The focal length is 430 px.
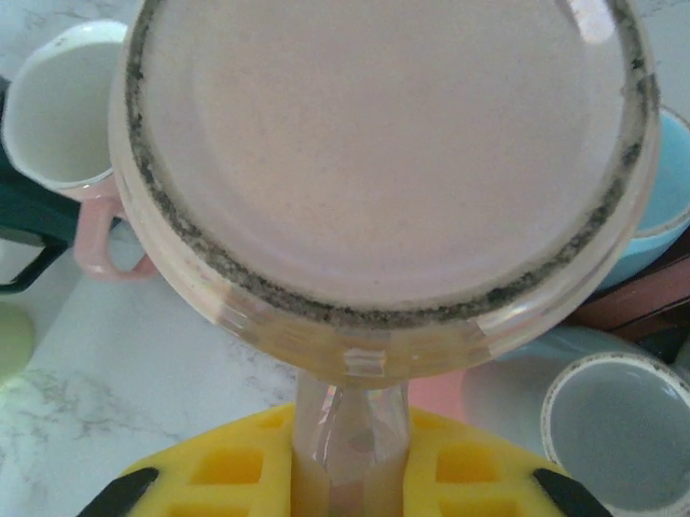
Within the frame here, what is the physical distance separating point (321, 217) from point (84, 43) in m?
0.211

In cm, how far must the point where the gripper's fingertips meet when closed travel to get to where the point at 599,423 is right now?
9.6

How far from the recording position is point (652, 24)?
272 millimetres

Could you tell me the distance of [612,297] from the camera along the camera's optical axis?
0.185m

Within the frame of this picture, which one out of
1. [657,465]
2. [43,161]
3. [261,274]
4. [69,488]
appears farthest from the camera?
[69,488]

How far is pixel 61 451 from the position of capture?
10.77 inches

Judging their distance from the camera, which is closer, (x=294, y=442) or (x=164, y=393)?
(x=294, y=442)

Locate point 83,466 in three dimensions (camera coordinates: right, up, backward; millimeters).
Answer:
(-167, -131, -269)

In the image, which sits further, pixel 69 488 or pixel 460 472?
pixel 69 488

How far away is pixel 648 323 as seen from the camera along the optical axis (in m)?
0.182

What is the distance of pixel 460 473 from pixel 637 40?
0.225 feet

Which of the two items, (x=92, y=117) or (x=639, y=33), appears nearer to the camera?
(x=639, y=33)

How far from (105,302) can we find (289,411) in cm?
26.0

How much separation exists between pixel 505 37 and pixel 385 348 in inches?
1.86

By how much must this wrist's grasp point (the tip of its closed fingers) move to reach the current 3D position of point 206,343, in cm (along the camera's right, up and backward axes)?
(-9.0, -1.6, -18.1)

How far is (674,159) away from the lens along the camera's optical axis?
0.149 metres

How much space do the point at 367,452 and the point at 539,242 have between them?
3.9 centimetres

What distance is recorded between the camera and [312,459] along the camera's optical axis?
0.067 meters

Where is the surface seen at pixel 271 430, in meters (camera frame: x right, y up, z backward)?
(-0.013, -0.030, -0.077)

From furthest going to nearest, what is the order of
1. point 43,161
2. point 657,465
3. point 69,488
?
point 69,488 > point 43,161 > point 657,465

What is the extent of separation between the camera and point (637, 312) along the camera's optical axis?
0.591 feet

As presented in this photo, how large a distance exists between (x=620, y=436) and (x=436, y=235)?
0.128 meters

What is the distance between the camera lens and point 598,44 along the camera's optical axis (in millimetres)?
60

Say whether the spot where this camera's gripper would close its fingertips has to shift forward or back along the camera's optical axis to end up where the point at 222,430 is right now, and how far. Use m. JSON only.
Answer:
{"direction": "back", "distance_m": 0.018}

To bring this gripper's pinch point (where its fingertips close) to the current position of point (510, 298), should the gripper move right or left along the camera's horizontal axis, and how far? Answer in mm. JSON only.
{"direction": "right", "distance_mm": 20}

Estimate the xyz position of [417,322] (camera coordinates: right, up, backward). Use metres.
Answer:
(0.009, -0.007, -0.052)

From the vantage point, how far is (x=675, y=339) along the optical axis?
0.590ft
